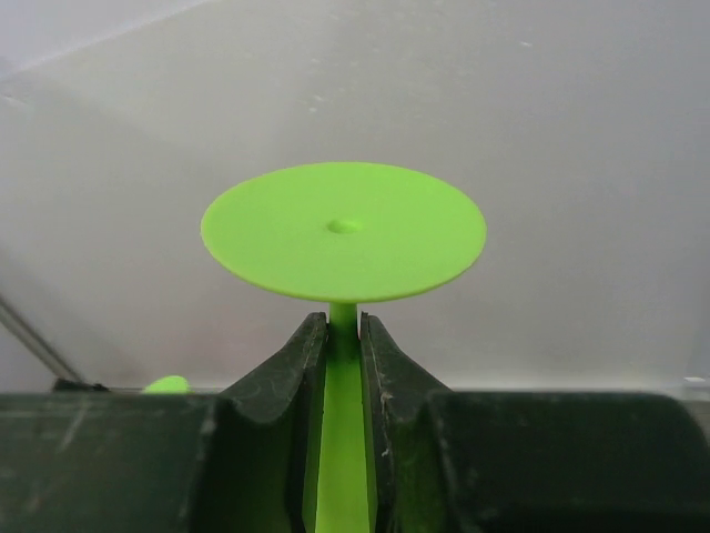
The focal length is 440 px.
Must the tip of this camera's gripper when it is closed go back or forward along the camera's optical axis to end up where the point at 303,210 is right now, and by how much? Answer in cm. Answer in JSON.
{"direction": "back", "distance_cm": 2.4}

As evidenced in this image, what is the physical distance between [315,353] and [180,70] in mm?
471

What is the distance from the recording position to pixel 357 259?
106mm

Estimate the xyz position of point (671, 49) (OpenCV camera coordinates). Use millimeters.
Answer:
(263, -181, 351)

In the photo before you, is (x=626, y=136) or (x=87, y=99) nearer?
(x=626, y=136)

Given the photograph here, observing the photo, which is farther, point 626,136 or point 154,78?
point 154,78

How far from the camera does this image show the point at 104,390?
2.747 ft

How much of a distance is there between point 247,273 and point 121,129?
1.763 feet

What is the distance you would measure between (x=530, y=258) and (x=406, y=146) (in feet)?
0.653

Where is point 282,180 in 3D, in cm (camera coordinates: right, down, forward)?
(-2.1, -2.9, 14.0)

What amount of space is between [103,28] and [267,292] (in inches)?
14.91

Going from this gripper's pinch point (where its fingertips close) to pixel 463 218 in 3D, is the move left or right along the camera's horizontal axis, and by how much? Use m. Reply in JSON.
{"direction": "right", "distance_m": 0.034}

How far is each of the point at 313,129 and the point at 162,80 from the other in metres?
0.180

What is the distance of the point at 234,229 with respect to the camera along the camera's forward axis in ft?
0.382

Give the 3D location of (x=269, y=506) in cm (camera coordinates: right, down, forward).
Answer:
(-1.1, 3.3, 6.1)

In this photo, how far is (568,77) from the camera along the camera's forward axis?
0.383 meters

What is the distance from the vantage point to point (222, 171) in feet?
1.774

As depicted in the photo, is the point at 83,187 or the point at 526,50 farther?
the point at 83,187

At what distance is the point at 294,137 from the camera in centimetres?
48.7

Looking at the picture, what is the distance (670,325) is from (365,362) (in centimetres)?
57.5

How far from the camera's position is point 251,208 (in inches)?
4.96

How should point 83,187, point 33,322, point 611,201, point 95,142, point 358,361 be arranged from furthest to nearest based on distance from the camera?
point 33,322, point 83,187, point 95,142, point 611,201, point 358,361

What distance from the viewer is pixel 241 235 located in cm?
11.4

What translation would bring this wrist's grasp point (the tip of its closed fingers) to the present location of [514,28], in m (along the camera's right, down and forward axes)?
(0.143, -0.225, 0.219)

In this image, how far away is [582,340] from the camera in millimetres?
569

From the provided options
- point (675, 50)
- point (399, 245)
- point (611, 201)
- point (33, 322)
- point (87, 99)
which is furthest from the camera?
point (33, 322)

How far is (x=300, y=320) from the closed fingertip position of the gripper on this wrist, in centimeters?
53.6
